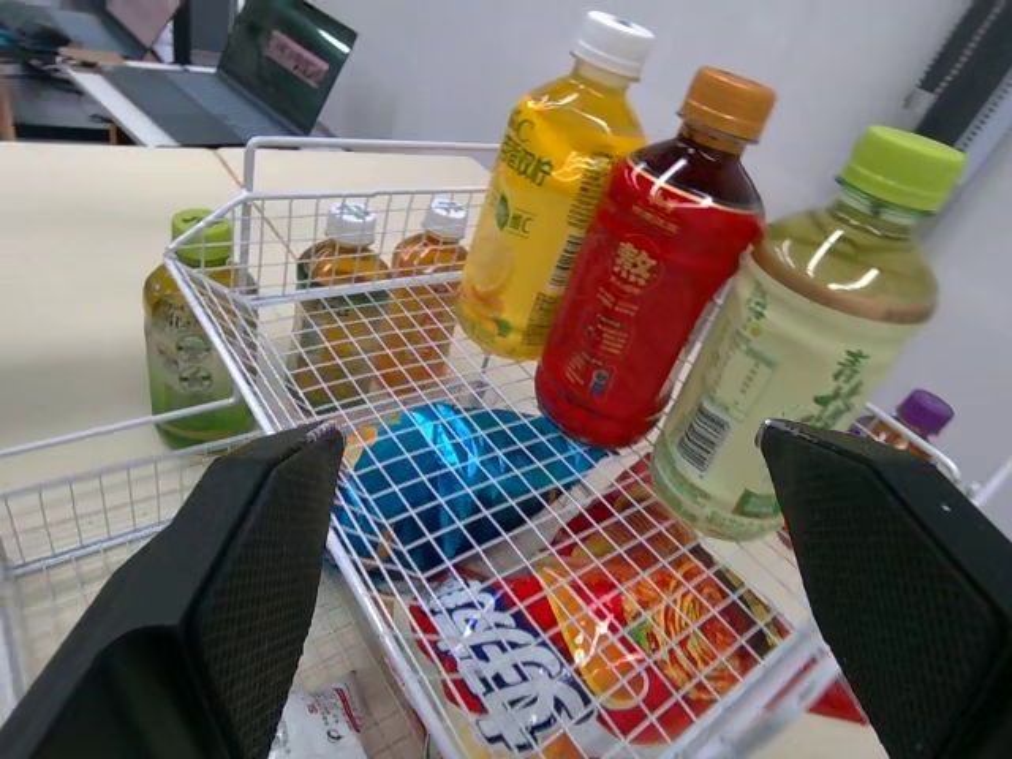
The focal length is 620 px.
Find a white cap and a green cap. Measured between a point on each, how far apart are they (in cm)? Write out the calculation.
White cap: pixel (350, 220), depth ≈ 36.2 cm
Green cap: pixel (902, 166), depth ≈ 17.1 cm
Difference across the image ≈ 20.7 cm
Depth difference = 36.2 − 17.1 = 19.1 cm
Straight-line distance = √(difference across the image² + depth difference²) = √(20.7² + 19.1²) = 28.2 cm
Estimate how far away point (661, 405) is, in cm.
26.6
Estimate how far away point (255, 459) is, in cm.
7.6
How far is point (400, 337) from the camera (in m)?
0.410
